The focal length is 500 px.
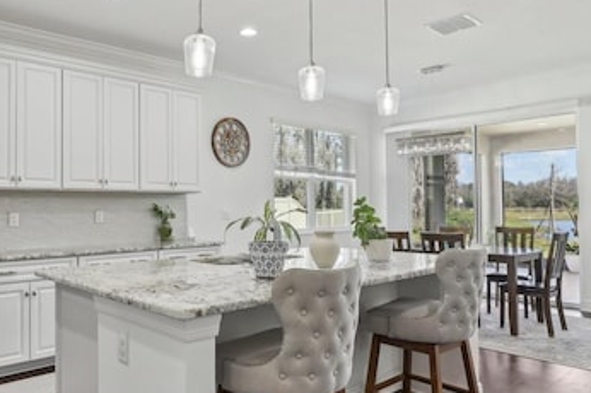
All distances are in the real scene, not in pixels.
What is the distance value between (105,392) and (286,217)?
4.74 metres

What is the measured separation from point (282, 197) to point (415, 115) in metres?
2.40

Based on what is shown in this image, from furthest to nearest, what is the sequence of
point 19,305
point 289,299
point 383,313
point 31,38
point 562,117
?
1. point 562,117
2. point 31,38
3. point 19,305
4. point 383,313
5. point 289,299

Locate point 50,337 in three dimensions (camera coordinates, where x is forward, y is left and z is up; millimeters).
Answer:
(3464, 1858, -1067)

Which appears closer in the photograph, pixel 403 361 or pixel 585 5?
pixel 403 361

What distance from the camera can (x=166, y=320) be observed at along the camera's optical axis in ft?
5.34

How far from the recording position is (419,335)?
8.61 feet

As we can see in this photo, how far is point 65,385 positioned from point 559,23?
15.7 ft

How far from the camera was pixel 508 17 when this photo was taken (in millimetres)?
4559

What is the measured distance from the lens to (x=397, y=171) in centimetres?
783

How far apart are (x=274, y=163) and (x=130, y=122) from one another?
7.54 ft

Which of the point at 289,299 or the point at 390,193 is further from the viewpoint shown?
the point at 390,193

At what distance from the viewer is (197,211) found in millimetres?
5341

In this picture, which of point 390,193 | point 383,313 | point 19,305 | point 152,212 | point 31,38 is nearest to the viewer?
point 383,313

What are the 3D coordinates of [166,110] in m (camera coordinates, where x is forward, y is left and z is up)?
(4.66, 1.25, 0.81)

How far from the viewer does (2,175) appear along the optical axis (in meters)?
3.49

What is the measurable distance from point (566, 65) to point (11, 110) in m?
5.78

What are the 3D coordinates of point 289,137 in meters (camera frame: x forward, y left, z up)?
(6.64, 0.13, 0.75)

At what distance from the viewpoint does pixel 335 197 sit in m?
7.31

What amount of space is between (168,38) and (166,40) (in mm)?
47

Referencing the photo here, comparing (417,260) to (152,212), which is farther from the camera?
(152,212)

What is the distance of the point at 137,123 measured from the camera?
441 cm

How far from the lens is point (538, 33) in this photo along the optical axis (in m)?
5.03
